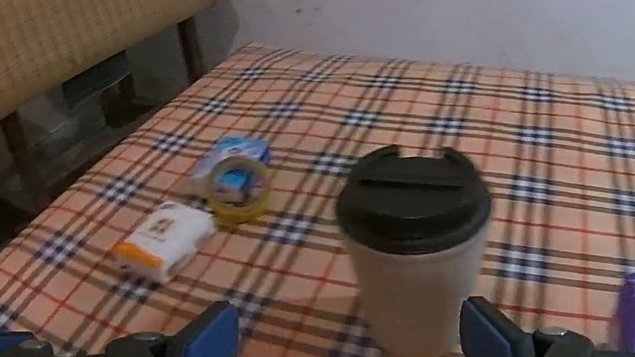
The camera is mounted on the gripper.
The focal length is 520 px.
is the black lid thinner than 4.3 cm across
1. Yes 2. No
2
